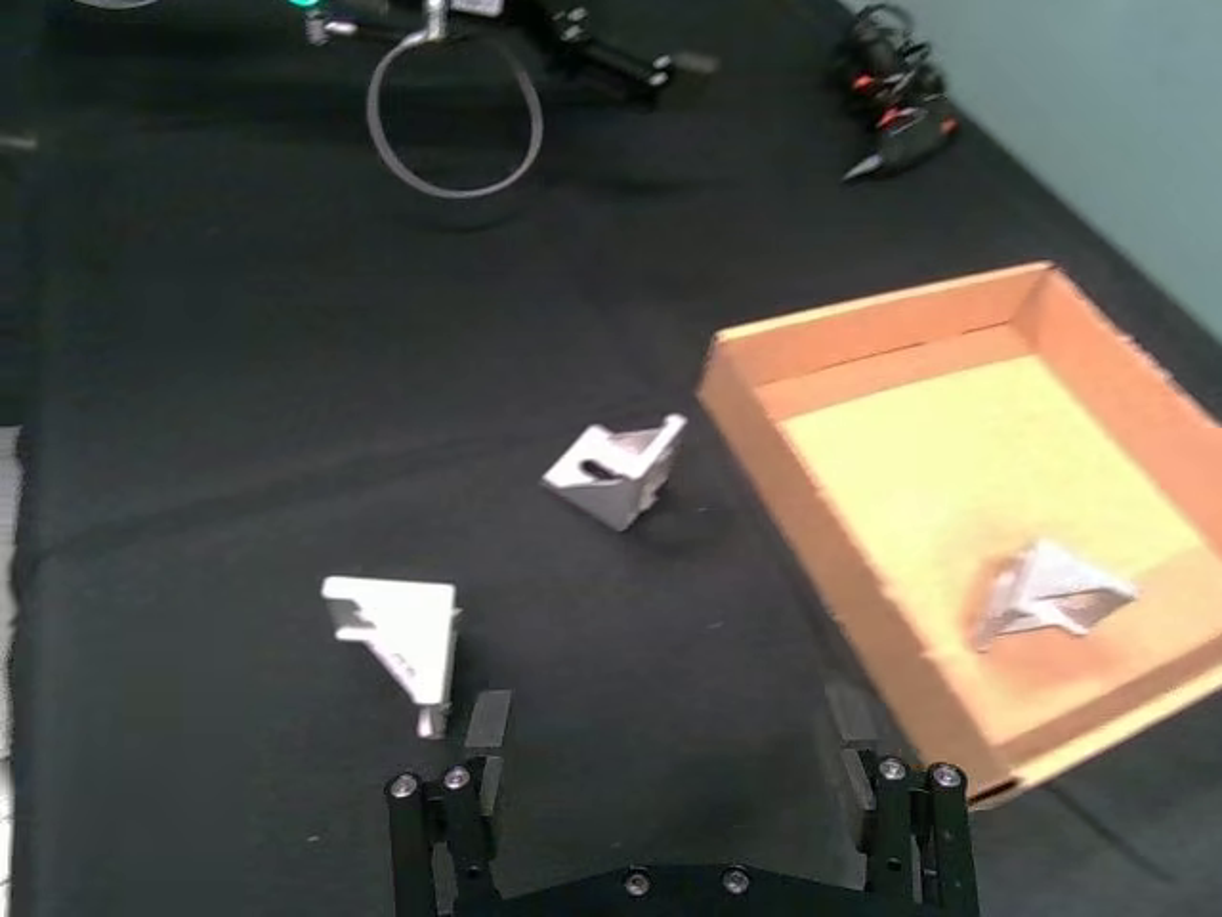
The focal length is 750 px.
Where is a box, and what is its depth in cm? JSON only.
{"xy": [923, 430], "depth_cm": 36.0}
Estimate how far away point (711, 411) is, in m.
0.346
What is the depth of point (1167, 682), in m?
0.285
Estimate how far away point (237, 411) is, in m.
0.311
